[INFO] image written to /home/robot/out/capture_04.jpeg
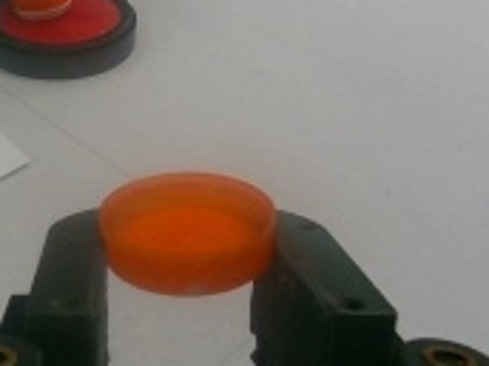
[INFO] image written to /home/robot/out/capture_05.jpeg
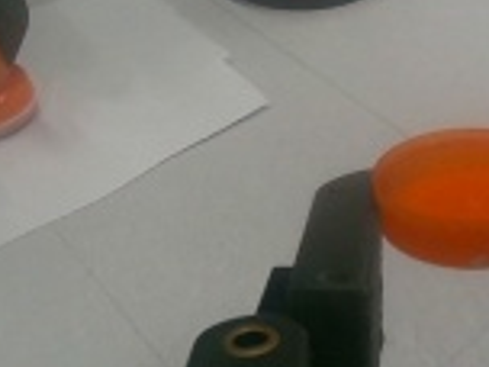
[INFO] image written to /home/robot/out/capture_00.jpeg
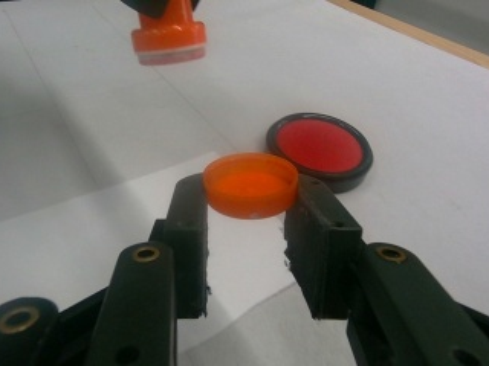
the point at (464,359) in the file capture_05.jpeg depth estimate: 6 inches
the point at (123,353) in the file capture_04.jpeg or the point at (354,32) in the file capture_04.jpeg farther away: the point at (354,32) in the file capture_04.jpeg
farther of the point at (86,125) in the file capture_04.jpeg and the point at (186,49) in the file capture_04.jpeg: the point at (186,49) in the file capture_04.jpeg
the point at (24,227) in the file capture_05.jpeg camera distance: 8 inches
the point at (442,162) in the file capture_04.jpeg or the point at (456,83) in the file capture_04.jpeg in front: the point at (442,162) in the file capture_04.jpeg
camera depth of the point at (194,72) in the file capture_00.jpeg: 12 inches
